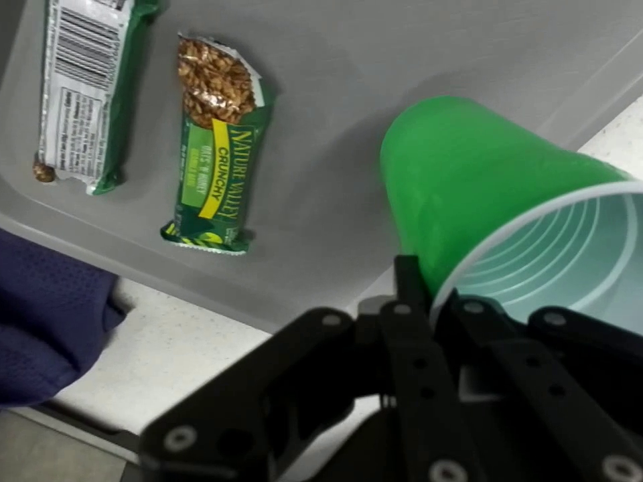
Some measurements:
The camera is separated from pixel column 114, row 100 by 9.7 inches.
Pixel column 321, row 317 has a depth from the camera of 4.8 inches.
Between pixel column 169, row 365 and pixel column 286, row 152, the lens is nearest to pixel column 286, row 152.
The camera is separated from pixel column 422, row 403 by 3.3 inches.
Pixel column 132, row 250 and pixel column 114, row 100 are 4.8 inches apart.
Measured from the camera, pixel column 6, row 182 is 11.9 inches away.
